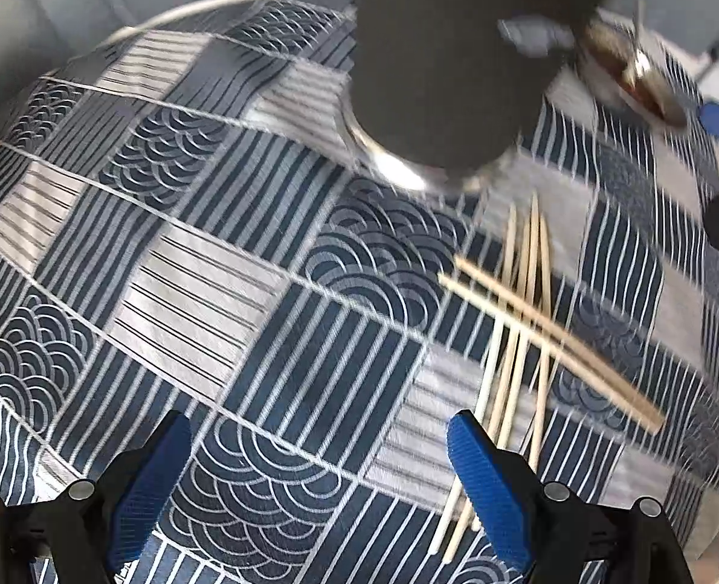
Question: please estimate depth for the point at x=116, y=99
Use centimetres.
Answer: 20.0 cm.

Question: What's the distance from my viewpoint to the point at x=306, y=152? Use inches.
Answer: 7.8 in.

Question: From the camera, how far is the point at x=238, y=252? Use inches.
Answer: 7.0 in.

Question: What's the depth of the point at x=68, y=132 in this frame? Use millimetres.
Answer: 190 mm.

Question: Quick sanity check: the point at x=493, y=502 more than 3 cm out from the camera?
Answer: Yep.

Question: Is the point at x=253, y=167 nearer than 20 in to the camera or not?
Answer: Yep.

